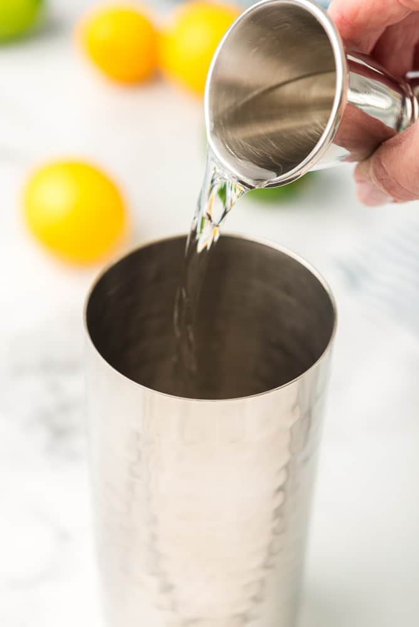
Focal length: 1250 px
camera-nearest of the yellow lemon at (74, 210) and the shaker interior at (229, 320) ... shaker interior
more distant of pixel (8, 433) / pixel (106, 483) ... pixel (8, 433)
depth reading for the stream of clear liquid (inches) ... 18.2
camera proximity pixel (414, 413) vs pixel (170, 478) ... pixel (170, 478)
measured distance the stream of clear liquid at (198, 266) to the shaker interior at (229, 320) (inches) ... 1.7
3D dist pixel (8, 433) to the yellow lemon at (74, 210) (inches) ... 5.0
